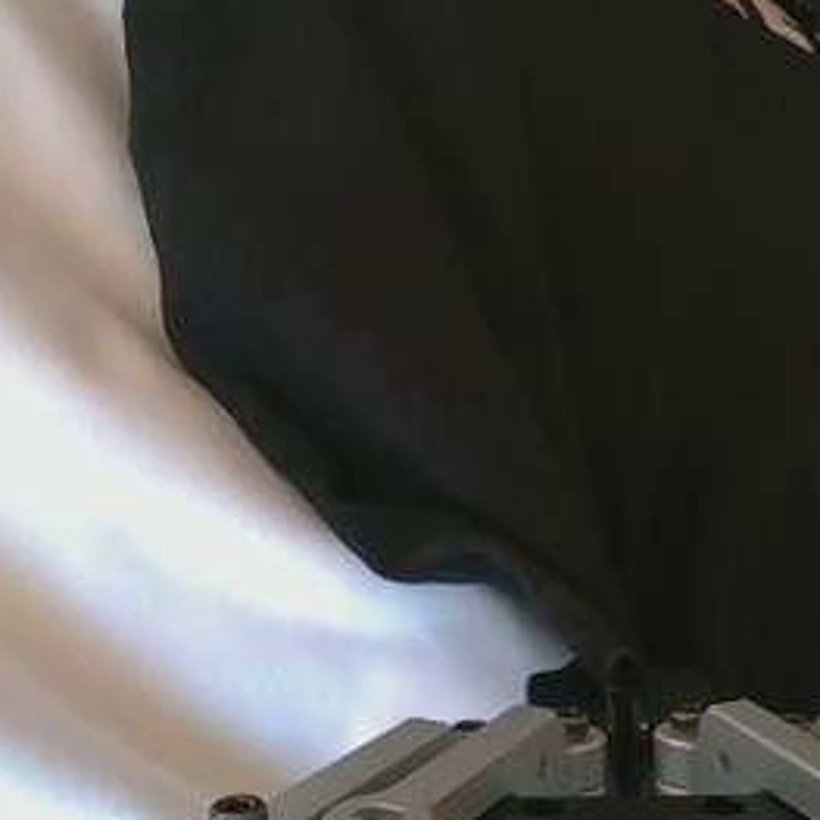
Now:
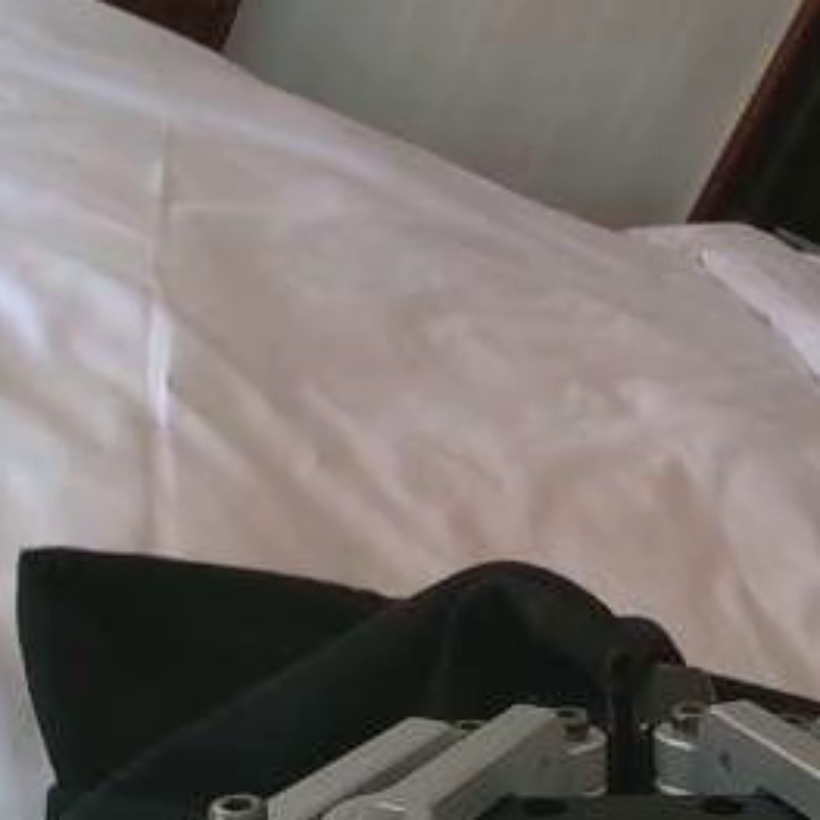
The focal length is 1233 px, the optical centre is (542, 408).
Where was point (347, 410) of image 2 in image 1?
out of view
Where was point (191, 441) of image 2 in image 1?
out of view
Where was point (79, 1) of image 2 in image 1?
out of view
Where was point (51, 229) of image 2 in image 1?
out of view
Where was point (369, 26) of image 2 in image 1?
out of view
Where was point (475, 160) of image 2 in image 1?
out of view
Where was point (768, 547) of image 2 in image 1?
out of view
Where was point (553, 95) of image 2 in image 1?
out of view
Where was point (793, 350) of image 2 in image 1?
out of view
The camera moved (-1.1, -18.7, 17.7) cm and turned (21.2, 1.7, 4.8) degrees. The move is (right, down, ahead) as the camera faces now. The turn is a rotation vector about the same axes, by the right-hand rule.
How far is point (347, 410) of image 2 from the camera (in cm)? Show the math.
Match in image 1: out of view, so can't triangulate
Estimated depth ≈ 71.8 cm
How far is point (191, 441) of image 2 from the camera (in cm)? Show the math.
Match in image 1: out of view, so can't triangulate
Estimated depth ≈ 58.8 cm
